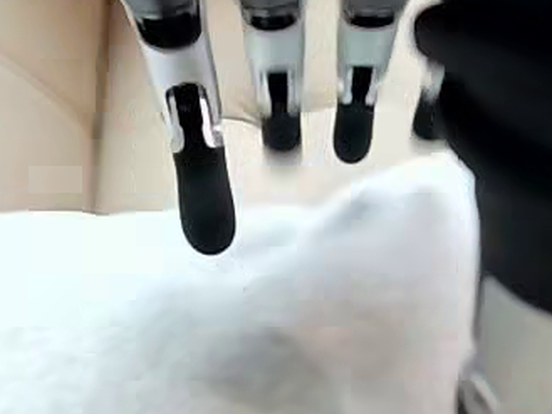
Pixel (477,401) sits 9.3 centimeters from the camera.
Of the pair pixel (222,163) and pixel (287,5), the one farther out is pixel (222,163).
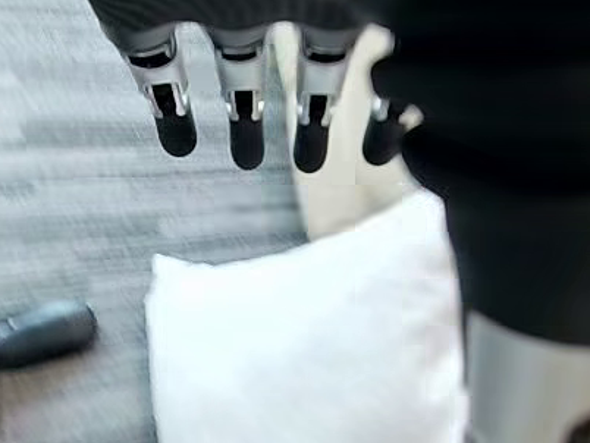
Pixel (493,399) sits 7.5 centimeters from the camera.
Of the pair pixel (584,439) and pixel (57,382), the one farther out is pixel (57,382).
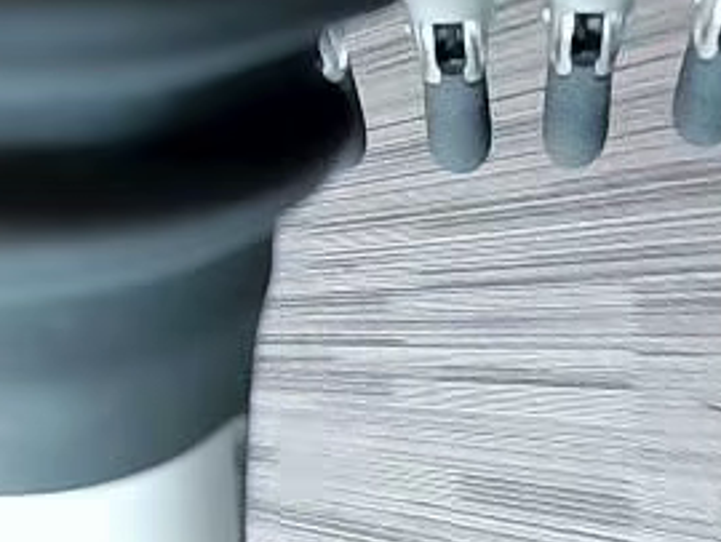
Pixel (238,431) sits 7.0 centimeters from the camera.
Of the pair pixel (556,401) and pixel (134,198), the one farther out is pixel (556,401).
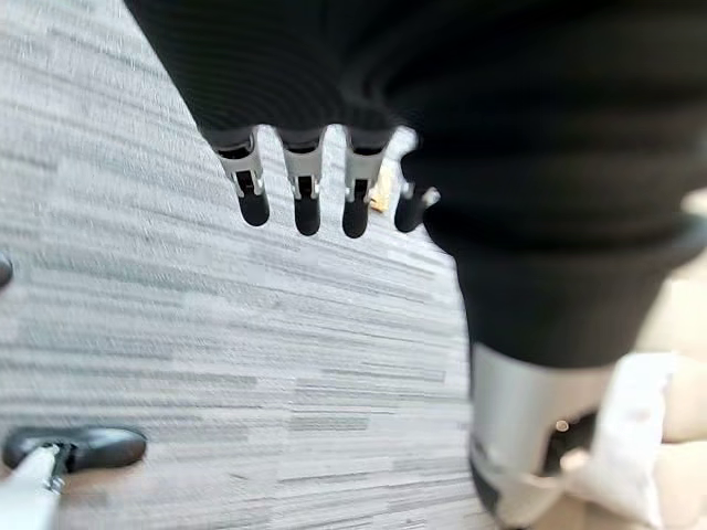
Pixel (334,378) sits 74.7 centimeters from the camera.
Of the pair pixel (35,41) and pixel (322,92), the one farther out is pixel (35,41).
